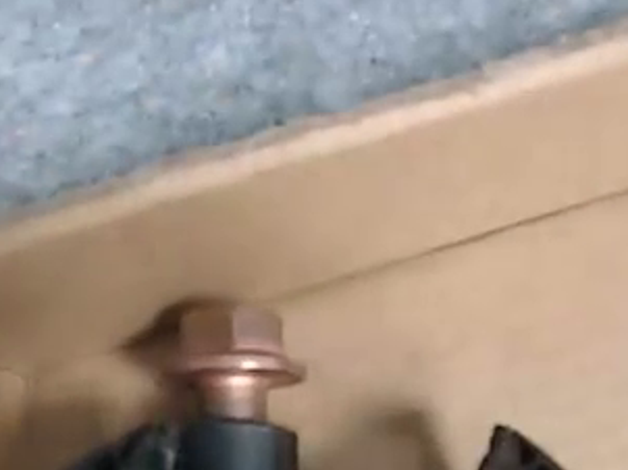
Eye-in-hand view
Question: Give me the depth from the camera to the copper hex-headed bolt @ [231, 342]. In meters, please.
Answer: Close to 0.123 meters.

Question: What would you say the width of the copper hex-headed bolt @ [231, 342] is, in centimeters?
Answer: Something like 1.7 centimeters.

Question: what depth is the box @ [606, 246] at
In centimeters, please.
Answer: Somewhere near 13.9 centimeters.

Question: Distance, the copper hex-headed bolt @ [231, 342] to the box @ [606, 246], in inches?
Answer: Somewhere around 2.3 inches.

